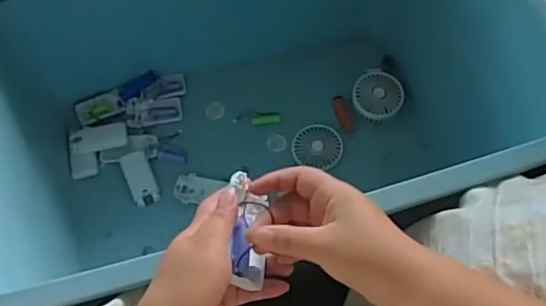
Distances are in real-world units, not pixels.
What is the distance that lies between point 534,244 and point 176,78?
733mm

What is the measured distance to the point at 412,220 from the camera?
54.1 cm

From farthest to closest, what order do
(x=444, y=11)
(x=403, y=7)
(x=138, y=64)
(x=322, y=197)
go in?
(x=138, y=64) → (x=403, y=7) → (x=444, y=11) → (x=322, y=197)

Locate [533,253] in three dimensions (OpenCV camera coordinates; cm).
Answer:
(20.2, 7.8, 42.7)

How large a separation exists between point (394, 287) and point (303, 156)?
22.88 inches

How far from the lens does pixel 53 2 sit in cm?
87.7

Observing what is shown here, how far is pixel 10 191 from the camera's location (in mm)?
736

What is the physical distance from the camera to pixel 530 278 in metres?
0.417

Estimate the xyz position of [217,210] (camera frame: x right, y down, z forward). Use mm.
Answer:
(-41, 44, 446)

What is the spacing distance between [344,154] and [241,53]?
27.3cm

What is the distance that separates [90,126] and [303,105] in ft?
1.184

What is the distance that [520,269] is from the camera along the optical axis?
1.386 ft

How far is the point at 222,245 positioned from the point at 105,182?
1.892ft

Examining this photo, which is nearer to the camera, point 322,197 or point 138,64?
point 322,197

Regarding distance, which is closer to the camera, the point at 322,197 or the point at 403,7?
the point at 322,197

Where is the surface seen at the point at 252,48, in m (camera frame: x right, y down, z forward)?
(-0.034, -0.191, 1.041)

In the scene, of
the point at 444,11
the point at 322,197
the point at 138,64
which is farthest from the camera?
the point at 138,64

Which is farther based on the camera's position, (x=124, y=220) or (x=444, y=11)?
(x=124, y=220)

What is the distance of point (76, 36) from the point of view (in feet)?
3.062

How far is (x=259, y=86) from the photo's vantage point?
101.1cm

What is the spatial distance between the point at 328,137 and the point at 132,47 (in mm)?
369

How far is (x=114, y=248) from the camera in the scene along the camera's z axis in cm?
92.3

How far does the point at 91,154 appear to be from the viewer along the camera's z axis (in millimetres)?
962
